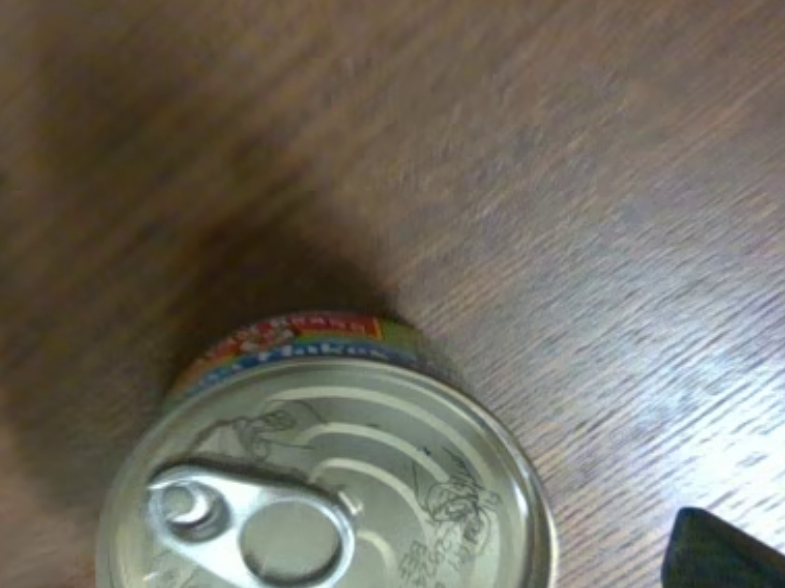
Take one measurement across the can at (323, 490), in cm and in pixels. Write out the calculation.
Real span ≈ 6.8 cm
Edges: (110, 490), (541, 490)
Apparent span = 541 - 110 = 431 px
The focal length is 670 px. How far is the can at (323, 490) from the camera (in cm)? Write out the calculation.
Distance from the camera = focal length * real span / apparent span = 670 * 6.8 / 431 = 10.6 cm
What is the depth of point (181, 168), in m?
0.125
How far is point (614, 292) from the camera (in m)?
0.133
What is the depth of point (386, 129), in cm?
12.4
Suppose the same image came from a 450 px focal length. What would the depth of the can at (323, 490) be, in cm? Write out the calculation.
Distance from the camera = focal length * real span / apparent span = 450 * 6.8 / 431 = 7.1 cm
